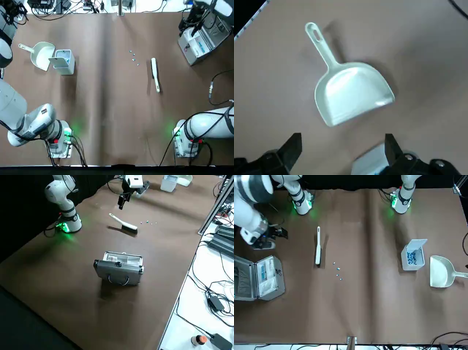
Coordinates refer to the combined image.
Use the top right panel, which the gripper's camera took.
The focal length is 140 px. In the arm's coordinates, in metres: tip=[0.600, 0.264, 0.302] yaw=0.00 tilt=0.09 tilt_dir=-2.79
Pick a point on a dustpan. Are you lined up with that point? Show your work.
Dustpan: at (351, 91)
Going straight down, the gripper lands at: (358, 90)
Error right in the image ≈ -0.024 m
Error up in the image ≈ -0.003 m
Image right, in the arm's axes = (cos(yaw), sin(yaw)) = (cos(0.00), sin(0.00)) = (1.000, 0.000)
Image up, in the arm's axes = (-sin(yaw), cos(yaw)) = (0.000, 1.000)
Move = error right × image right + error up × image up = -0.024 × (1.000, 0.000) + (-0.003) × (0.000, 1.000) = (-0.024, -0.003) m
New position = tip + move = (0.600, 0.264) + (-0.024, -0.003) = (0.576, 0.261) m
Length of the move = √((-0.024)² + (-0.003)²) = 0.024 m
Lined up (within 0.02 m)? 0.024 ≥ 0.02, so no
